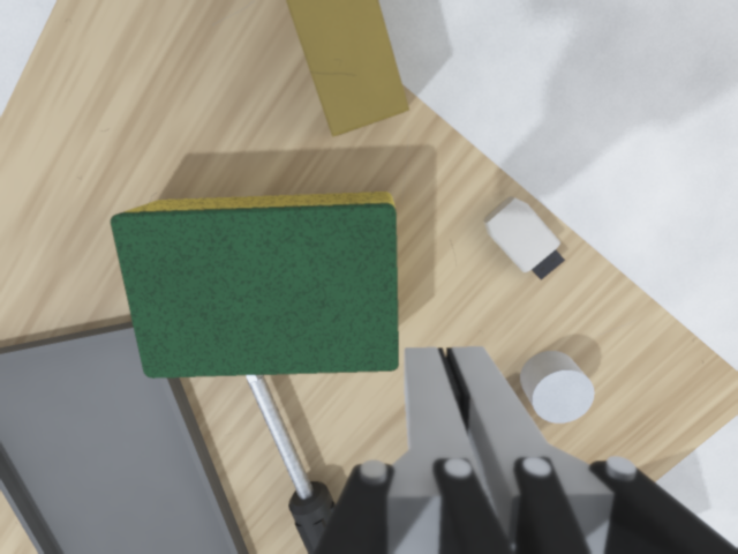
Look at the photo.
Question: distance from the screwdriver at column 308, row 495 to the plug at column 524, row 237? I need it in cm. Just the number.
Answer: 17.3

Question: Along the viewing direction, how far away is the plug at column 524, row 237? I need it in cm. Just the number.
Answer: 20.1

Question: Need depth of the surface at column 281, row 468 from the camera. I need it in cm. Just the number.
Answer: 25.4

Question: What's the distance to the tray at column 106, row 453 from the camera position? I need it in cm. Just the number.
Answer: 24.8

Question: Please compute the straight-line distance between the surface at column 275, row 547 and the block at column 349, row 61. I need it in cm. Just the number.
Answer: 27.1

